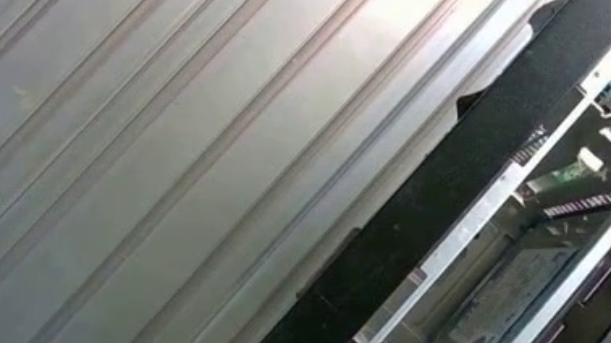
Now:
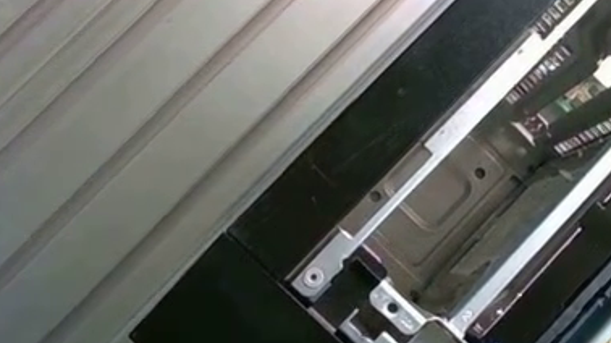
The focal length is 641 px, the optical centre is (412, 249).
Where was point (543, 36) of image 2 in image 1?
[523, 164]
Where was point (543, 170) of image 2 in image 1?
[534, 231]
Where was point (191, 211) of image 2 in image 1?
[205, 281]
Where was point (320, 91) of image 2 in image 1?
[321, 163]
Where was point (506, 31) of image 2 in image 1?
[489, 165]
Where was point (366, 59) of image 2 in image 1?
[363, 130]
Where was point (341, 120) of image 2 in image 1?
[345, 254]
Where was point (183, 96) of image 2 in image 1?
[193, 173]
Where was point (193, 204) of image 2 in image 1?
[206, 275]
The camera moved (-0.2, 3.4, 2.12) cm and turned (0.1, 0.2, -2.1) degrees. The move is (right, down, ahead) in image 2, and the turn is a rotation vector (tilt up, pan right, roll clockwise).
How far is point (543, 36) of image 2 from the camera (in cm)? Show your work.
Same point in image 1: (523, 164)
Lens distortion: small
Without the rotation = (523, 164) rotated by (-0.1, -0.2, 2.1) degrees = (524, 169)
Parallax in y = 169 - 36 = 133 px
Pixels from centre = 169 - 249 = -80 px
Depth = (focal length * move down - pixels from centre * move ahead) / parallax = (641 * 3.4 - (-80) * 2.12) / 133 = (2179.4 - (-169.6)) / 133 = 2349 / 133 = 17.7 cm
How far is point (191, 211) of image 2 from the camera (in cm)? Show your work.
Same point in image 1: (205, 281)
Lens distortion: small
Without the rotation = (205, 281) rotated by (-0.1, -0.2, 2.1) degrees = (201, 275)
Parallax in y = 275 - 211 = 64 px
Pixels from centre = 275 - 249 = 26 px
Depth = (focal length * move down - pixels from centre * move ahead) / parallax = (641 * 3.4 - 26 * 2.12) / 64 = (2179.4 - 55.12) / 64 = 2124.28 / 64 = 33.2 cm
